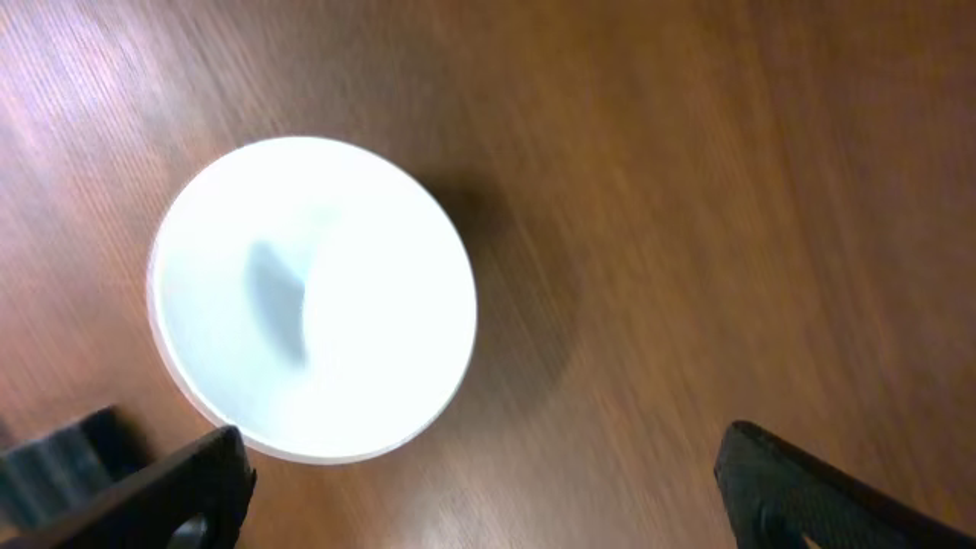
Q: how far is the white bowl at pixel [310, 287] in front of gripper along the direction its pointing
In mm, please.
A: 126
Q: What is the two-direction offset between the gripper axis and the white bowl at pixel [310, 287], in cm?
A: left by 8.0 / down by 3.0
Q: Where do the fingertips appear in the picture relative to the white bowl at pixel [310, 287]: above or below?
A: below
